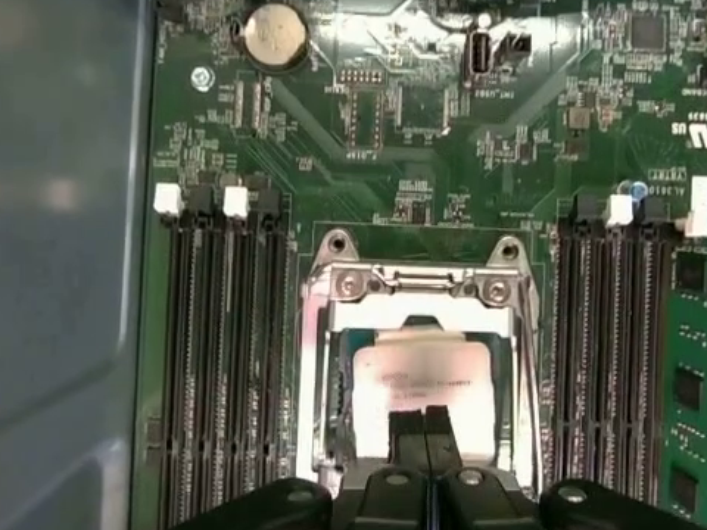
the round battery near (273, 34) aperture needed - 2.1 centimetres
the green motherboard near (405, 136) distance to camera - 19.1 centimetres
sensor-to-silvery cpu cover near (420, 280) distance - 18.4 centimetres
